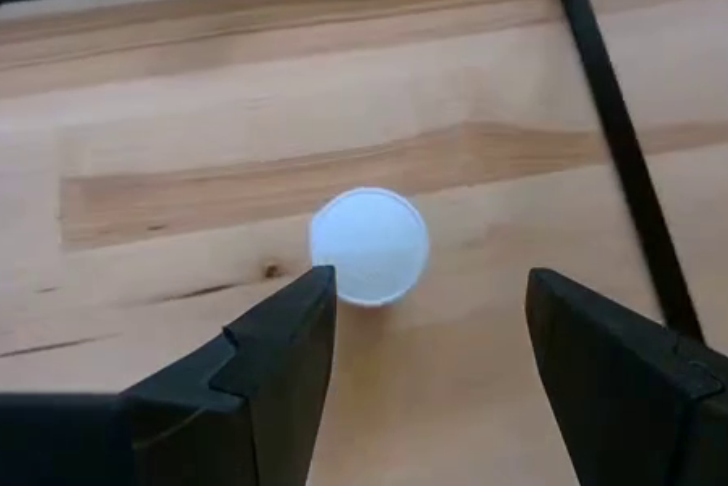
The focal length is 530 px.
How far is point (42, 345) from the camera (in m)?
0.17
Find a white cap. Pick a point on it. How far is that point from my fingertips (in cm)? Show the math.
Where the fingertips would meet: pixel (442, 293), depth ≈ 11.0 cm
White cap: pixel (369, 238), depth ≈ 11.5 cm
Ahead = object depth - fingertip depth = 11.5 - 11.0 = 0.5 cm
Right of the fingertips ≈ -1.5 cm
Down from the fingertips ≈ -1.1 cm
Straight-line distance = √(ahead² + right² + down²) = √(0.5² + (-1.5)² + (-1.1)²) = 1.9 cm
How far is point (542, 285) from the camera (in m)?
0.10
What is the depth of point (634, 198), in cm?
19.1
